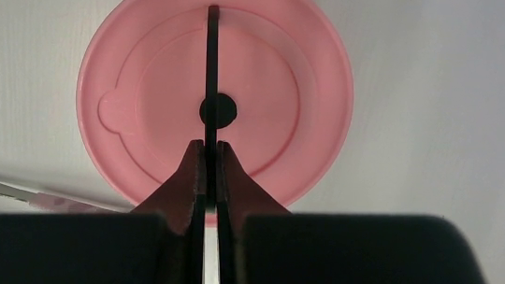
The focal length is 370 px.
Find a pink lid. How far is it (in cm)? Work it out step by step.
Pixel: (283, 64)
Endpoints: (78, 84), (352, 87)
Apparent span = sqrt((352 - 78)^2 + (87 - 84)^2) = 274 px
Physical span ≈ 11.8 cm
Distance from the camera = focal length * physical span / apparent span = 370 * 11.8 / 274 = 15.9 cm
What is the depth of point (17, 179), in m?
0.279
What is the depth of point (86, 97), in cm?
15.9
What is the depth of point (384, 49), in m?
0.235
